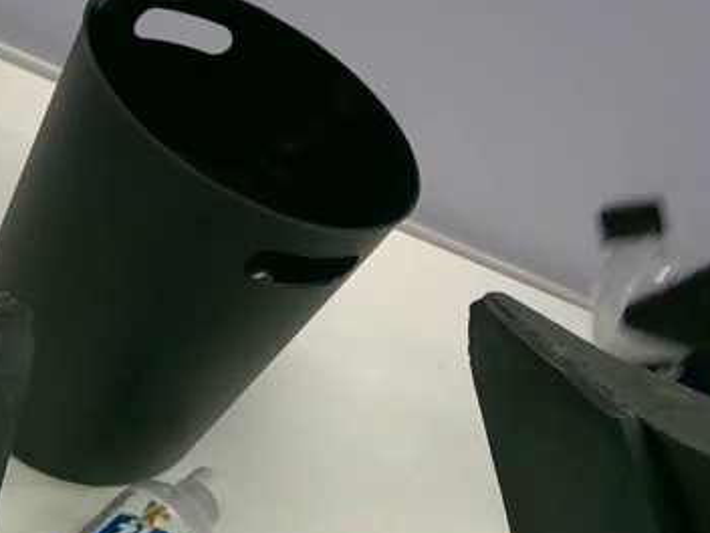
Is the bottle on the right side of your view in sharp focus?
No, the bottle on the right looks blurry.
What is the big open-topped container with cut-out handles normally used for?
It is normally used for holding rubbish.
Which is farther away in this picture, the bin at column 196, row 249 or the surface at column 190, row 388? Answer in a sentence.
The more distant is the surface at column 190, row 388.
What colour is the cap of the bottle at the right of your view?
The cap of that bottle is black.
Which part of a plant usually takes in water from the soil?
The roots
